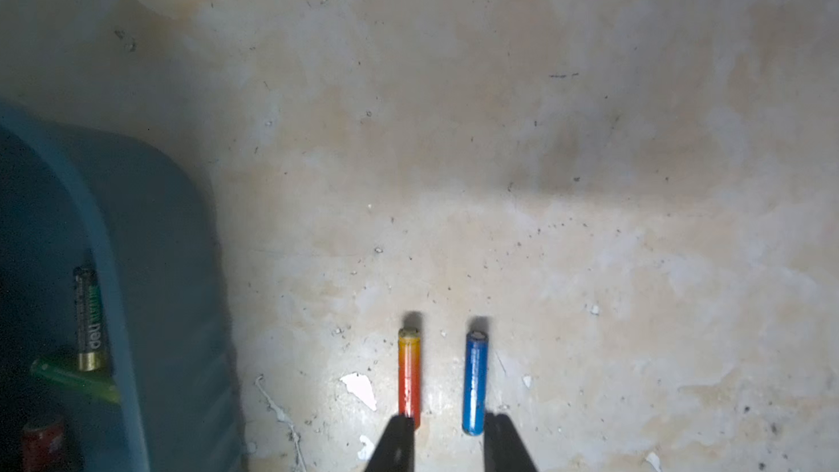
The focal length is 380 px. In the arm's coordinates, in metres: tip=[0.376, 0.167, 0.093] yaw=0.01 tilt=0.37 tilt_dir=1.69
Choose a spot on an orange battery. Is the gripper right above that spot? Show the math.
Orange battery: at (406, 336)
Spot straight below the gripper: (439, 322)
Gap right in the image ~ -0.014 m
Gap up in the image ~ -0.003 m
Image right, in the arm's axes = (cos(yaw), sin(yaw)) = (cos(0.01), sin(0.01)) = (1.000, 0.010)
Image up, in the arm's axes = (-sin(yaw), cos(yaw)) = (-0.010, 1.000)
Move = gap right * image right + gap up * image up = -0.014 * (1.000, 0.010) + (-0.003) * (-0.010, 1.000) = (-0.014, -0.003) m
Goal = tip + move = (0.376, 0.167) + (-0.014, -0.003) = (0.362, 0.164) m
Distance to move = sqrt((-0.014)**2 + (-0.003)**2) = 0.014 m
Lined up (within 0.02 m)? 0.014 < 0.02, so yes
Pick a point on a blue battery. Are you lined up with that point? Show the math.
Blue battery: at (475, 338)
Spot straight below the gripper: (439, 322)
Gap right in the image ~ 0.015 m
Gap up in the image ~ -0.003 m
Image right, in the arm's axes = (cos(yaw), sin(yaw)) = (cos(0.01), sin(0.01)) = (1.000, 0.010)
Image up, in the arm's axes = (-sin(yaw), cos(yaw)) = (-0.010, 1.000)
Move = gap right * image right + gap up * image up = 0.015 * (1.000, 0.010) + (-0.003) * (-0.010, 1.000) = (0.015, -0.003) m
Goal = tip + move = (0.376, 0.167) + (0.015, -0.003) = (0.391, 0.164) m
Distance to move = sqrt(0.015**2 + (-0.003)**2) = 0.015 m
Lined up (within 0.02 m)? 0.015 < 0.02, so yes
